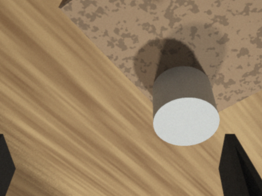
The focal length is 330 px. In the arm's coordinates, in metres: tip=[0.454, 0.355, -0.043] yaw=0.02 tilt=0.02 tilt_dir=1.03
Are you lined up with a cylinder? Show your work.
Cylinder: pixel (183, 106)
Where the gripper would land: (125, 59)
Gap right in the image ≈ 0.024 m
Gap up in the image ≈ -0.008 m
Image right, in the arm's axes = (cos(yaw), sin(yaw)) = (cos(0.02), sin(0.02)) = (1.000, 0.020)
Image up, in the arm's axes = (-sin(yaw), cos(yaw)) = (-0.020, 1.000)
Move = gap right * image right + gap up * image up = 0.024 * (1.000, 0.020) + (-0.008) * (-0.020, 1.000) = (0.024, -0.008) m
Target = tip + move = (0.454, 0.355) + (0.024, -0.008) = (0.478, 0.347) m
Length of the move = sqrt(0.024^2 + (-0.008)^2) = 0.025 m
Lined up (within 0.02 m)? 0.025 >= 0.02, so no
